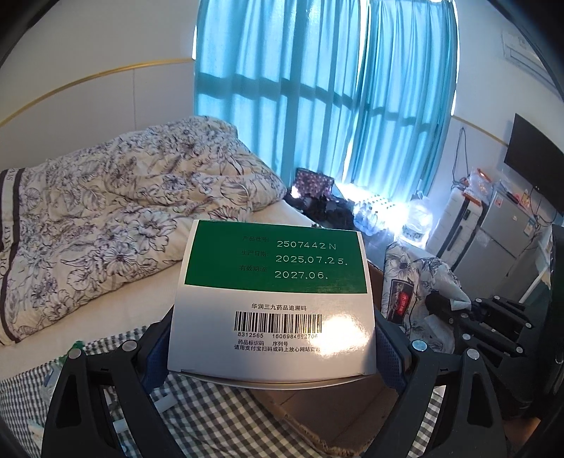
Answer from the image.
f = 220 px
point x=214, y=103 depth value: 107.3 centimetres
distance from point x=298, y=412 to point x=214, y=103: 141.5 centimetres
point x=109, y=248/point x=129, y=109 farther from lens: Point x=129, y=109
distance camera to point x=298, y=412: 24.8 centimetres
real distance point x=109, y=248 to point x=129, y=109: 82.2 centimetres
point x=175, y=106 observed depth: 88.8 centimetres
